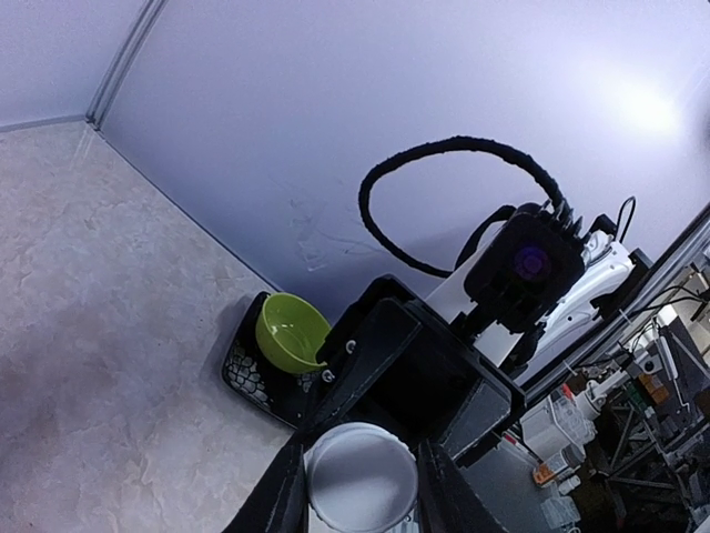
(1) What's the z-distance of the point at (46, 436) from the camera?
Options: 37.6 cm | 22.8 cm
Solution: 22.8 cm
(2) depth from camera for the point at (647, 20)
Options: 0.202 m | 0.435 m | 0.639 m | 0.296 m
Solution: 0.435 m
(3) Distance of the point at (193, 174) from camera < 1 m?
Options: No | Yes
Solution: Yes
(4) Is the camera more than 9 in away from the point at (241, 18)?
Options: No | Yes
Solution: Yes
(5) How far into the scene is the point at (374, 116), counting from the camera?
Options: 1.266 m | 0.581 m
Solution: 0.581 m
